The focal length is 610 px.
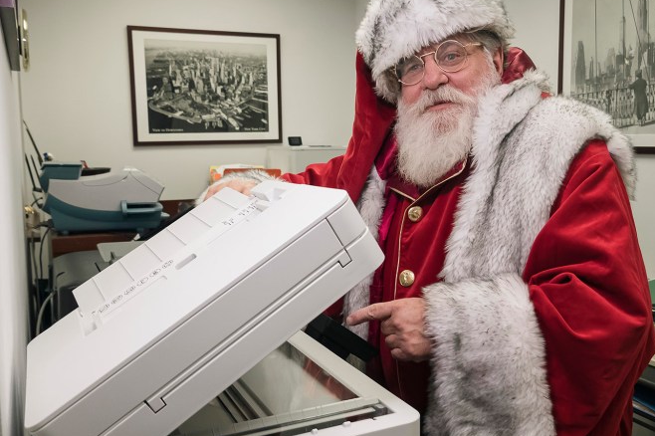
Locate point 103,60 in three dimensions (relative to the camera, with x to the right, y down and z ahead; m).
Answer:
(-1.25, -0.89, 3.58)

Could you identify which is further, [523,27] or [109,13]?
[109,13]

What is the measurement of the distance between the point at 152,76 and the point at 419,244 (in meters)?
2.92

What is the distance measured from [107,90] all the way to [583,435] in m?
3.35

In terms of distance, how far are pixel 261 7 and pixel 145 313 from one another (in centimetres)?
360

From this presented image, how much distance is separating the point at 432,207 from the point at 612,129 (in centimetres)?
36

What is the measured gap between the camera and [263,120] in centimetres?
398

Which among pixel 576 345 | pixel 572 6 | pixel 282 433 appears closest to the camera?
pixel 282 433

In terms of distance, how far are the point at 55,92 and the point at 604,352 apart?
11.0 feet

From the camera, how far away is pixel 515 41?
9.22 ft

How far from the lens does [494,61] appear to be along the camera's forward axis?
1.31 metres

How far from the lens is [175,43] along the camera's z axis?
12.2 ft

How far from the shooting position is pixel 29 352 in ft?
2.45

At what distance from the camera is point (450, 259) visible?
1.06 m

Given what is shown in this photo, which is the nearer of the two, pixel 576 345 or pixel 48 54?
pixel 576 345

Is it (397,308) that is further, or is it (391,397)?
(397,308)

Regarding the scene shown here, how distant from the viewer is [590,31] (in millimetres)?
2375

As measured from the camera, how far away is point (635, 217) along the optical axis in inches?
88.4

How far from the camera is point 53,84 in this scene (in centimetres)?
350

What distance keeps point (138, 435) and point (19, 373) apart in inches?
16.4

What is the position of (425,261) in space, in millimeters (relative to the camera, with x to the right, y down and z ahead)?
(182, 80, 1121)

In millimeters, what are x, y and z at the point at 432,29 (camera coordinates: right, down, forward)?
(218, -389, 1250)

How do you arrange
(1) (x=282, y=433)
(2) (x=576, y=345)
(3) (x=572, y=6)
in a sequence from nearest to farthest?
(1) (x=282, y=433) → (2) (x=576, y=345) → (3) (x=572, y=6)
